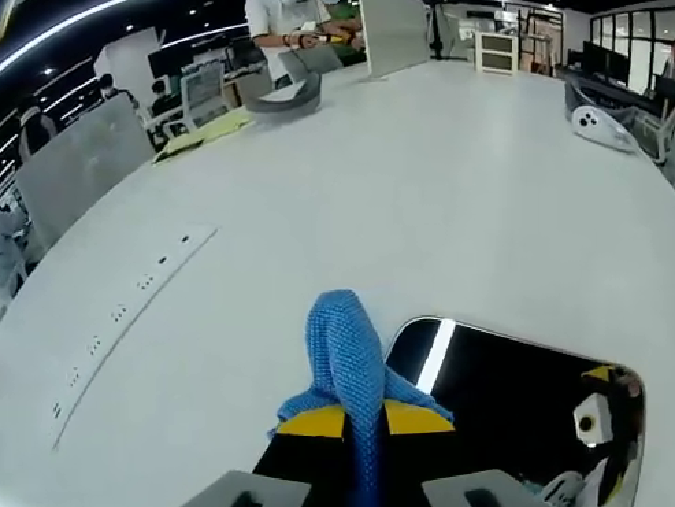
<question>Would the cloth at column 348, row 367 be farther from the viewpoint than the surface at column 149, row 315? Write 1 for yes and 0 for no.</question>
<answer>0</answer>
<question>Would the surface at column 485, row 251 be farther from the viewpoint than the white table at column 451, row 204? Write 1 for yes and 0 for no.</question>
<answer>0</answer>
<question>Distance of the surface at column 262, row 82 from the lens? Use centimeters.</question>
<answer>The surface at column 262, row 82 has a depth from the camera of 405.4 cm.</answer>
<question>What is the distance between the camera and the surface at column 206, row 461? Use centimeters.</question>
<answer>The surface at column 206, row 461 appears at a camera distance of 11.7 cm.</answer>
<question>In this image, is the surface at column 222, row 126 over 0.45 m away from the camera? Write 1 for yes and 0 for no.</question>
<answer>1</answer>
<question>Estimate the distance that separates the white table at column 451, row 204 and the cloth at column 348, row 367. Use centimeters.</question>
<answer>In the real scene, the white table at column 451, row 204 and the cloth at column 348, row 367 are separated by 18.7 cm, point to point.</answer>
